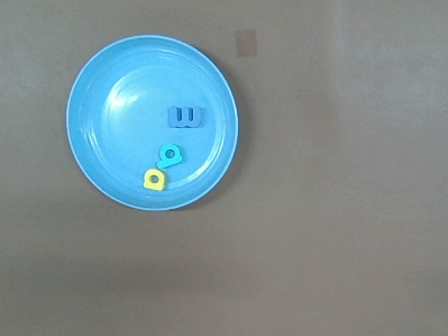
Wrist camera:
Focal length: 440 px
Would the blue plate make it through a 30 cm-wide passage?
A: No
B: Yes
B
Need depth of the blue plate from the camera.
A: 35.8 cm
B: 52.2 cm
B
